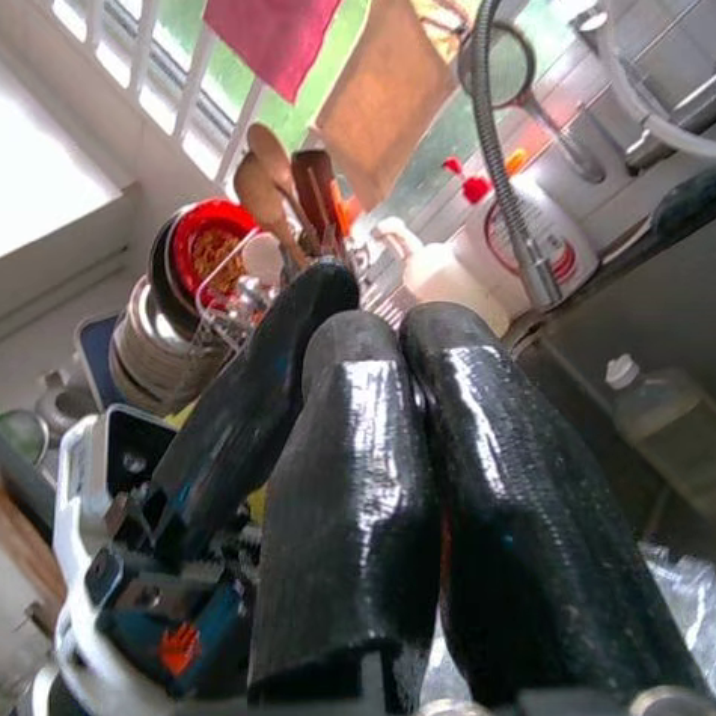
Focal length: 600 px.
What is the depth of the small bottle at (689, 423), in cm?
55.3
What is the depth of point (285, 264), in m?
0.767
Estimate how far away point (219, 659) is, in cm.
14.5
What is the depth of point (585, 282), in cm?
59.5
